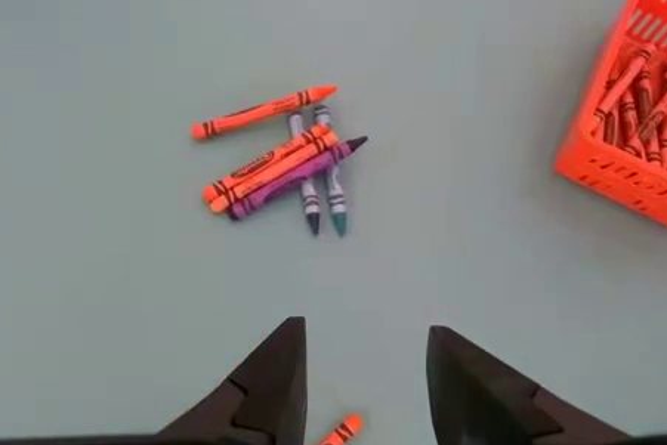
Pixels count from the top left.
The gripper lines up with the pink crayon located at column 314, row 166 by moving to the left.
The vertical direction in the image that takes the gripper away from the pink crayon is down.
